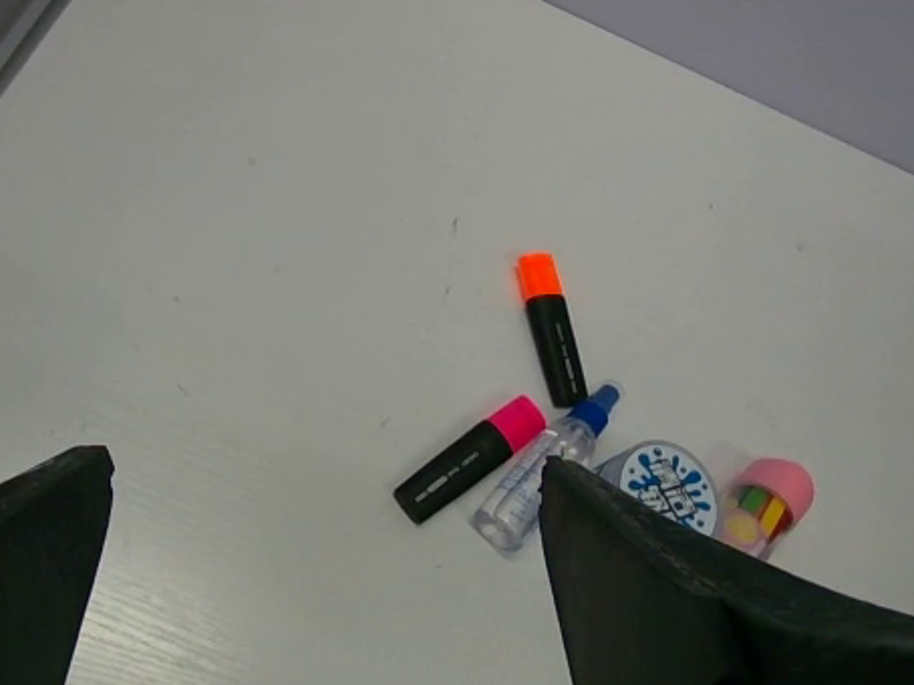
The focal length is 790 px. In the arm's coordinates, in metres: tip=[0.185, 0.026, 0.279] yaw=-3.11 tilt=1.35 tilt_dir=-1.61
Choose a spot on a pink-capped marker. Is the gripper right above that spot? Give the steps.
Pink-capped marker: at (506, 430)
Where the gripper would land: (187, 654)
Gap right in the picture ≈ 0.168 m
Gap up in the picture ≈ 0.128 m
Picture right, in the arm's axes = (cos(yaw), sin(yaw)) = (cos(-3.11), sin(-3.11)) = (-1.000, -0.032)
Picture up, in the arm's axes = (-sin(yaw), cos(yaw)) = (0.032, -1.000)
Move = gap right · picture right + gap up · picture up = 0.168 · (-1.000, -0.032) + 0.128 · (0.032, -1.000) = (-0.164, -0.133) m
Target = tip + move = (0.185, 0.026) + (-0.164, -0.133) = (0.021, -0.107) m
Distance to move = √((-0.164)² + (-0.133)²) = 0.211 m
Lined up (within 0.02 m)? 0.211 ≥ 0.02, so no
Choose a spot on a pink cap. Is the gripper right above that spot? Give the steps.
Pink cap: at (788, 480)
Where the gripper would land: (187, 654)
Gap right in the picture ≈ 0.341 m
Gap up in the picture ≈ 0.106 m
Picture right, in the arm's axes = (cos(yaw), sin(yaw)) = (cos(-3.11), sin(-3.11)) = (-1.000, -0.032)
Picture up, in the arm's axes = (-sin(yaw), cos(yaw)) = (0.032, -1.000)
Move = gap right · picture right + gap up · picture up = 0.341 · (-1.000, -0.032) + 0.106 · (0.032, -1.000) = (-0.338, -0.117) m
Target = tip + move = (0.185, 0.026) + (-0.338, -0.117) = (-0.153, -0.091) m
Distance to move = √((-0.338)² + (-0.117)²) = 0.358 m
Lined up (within 0.02 m)? 0.358 ≥ 0.02, so no
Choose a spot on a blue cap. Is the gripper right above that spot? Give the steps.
Blue cap: at (596, 409)
Where the gripper would land: (187, 654)
Gap right in the picture ≈ 0.226 m
Gap up in the picture ≈ 0.145 m
Picture right, in the arm's axes = (cos(yaw), sin(yaw)) = (cos(-3.11), sin(-3.11)) = (-1.000, -0.032)
Picture up, in the arm's axes = (-sin(yaw), cos(yaw)) = (0.032, -1.000)
Move = gap right · picture right + gap up · picture up = 0.226 · (-1.000, -0.032) + 0.145 · (0.032, -1.000) = (-0.221, -0.152) m
Target = tip + move = (0.185, 0.026) + (-0.221, -0.152) = (-0.036, -0.126) m
Distance to move = √((-0.221)² + (-0.152)²) = 0.268 m
Lined up (within 0.02 m)? 0.268 ≥ 0.02, so no
